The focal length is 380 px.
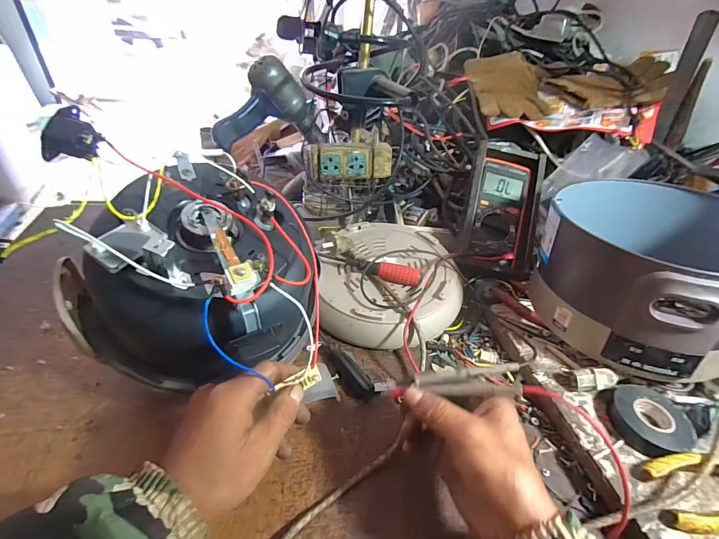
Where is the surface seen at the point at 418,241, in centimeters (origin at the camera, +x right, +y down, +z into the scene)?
(9.0, -4.3, 55.8)

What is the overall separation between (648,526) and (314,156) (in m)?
0.586

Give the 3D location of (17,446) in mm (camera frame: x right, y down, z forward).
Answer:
(-293, 152, 335)

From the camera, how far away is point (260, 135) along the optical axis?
189.9cm

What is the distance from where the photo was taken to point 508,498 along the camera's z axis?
247 mm

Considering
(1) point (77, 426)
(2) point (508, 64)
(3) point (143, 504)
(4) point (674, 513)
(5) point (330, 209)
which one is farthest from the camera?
(2) point (508, 64)

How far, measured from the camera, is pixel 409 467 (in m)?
0.349

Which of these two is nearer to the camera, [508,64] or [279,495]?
[279,495]

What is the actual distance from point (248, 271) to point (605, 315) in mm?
369

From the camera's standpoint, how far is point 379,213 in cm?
68.2

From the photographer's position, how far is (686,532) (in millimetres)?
299

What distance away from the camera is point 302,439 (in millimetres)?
372

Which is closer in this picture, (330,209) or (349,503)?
(349,503)

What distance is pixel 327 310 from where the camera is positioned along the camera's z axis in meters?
0.464

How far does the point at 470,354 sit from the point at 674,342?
0.207 metres

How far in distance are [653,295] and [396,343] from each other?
0.264 metres

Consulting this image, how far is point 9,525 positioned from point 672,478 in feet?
1.699

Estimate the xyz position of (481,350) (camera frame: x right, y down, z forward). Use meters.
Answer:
(0.159, 0.104, 0.478)

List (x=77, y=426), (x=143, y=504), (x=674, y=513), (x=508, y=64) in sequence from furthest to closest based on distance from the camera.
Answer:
1. (x=508, y=64)
2. (x=77, y=426)
3. (x=674, y=513)
4. (x=143, y=504)

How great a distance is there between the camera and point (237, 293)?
0.930ft

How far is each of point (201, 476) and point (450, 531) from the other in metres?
0.210

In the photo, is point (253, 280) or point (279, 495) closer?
point (253, 280)

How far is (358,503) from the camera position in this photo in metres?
0.330
